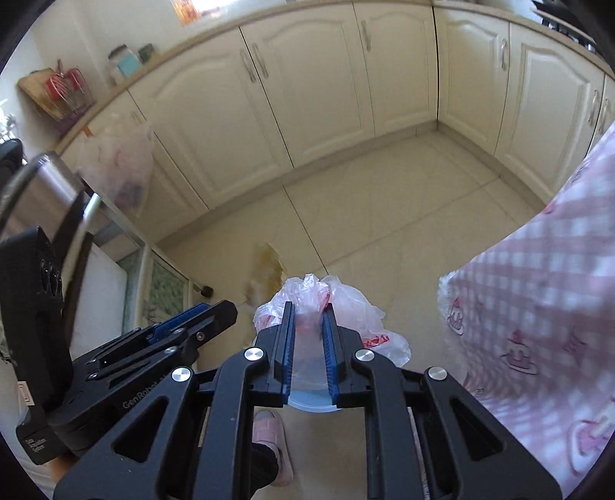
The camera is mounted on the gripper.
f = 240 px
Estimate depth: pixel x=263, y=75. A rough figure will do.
65 centimeters, roughly.
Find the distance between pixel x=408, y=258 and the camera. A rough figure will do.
It's about 74 centimeters away.
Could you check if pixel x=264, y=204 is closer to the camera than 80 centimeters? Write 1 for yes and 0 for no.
0
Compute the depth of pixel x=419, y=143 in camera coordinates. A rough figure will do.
About 104 centimeters.
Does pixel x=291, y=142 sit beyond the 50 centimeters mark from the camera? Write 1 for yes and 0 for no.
1
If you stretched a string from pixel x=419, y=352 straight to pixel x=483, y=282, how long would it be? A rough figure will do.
Straight line: 46 centimeters.
